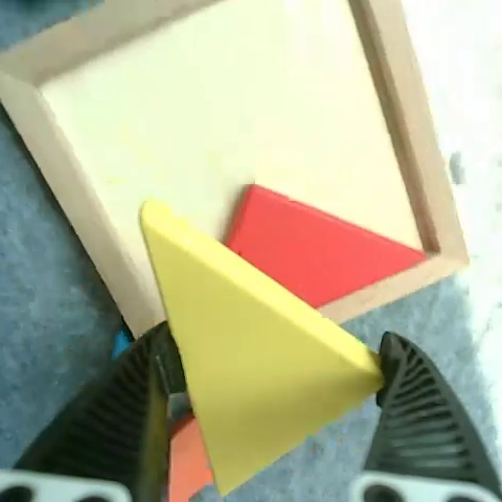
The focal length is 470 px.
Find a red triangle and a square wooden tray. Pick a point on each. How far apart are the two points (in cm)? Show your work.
Red triangle: pixel (323, 256), depth ≈ 16.3 cm
Square wooden tray: pixel (177, 101), depth ≈ 15.0 cm
Gap in the image plane ≈ 6.9 cm
Depth gap = 16.3 - 15.0 = 1.3 cm
Straight-line distance = √(gap in the image plane² + depth gap²) = √(6.9² + 1.3²) = 7.0 cm
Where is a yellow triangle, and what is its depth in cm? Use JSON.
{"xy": [274, 370], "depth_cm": 11.2}
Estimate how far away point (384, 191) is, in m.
0.165
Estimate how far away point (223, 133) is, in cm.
15.5
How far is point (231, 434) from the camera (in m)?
0.126
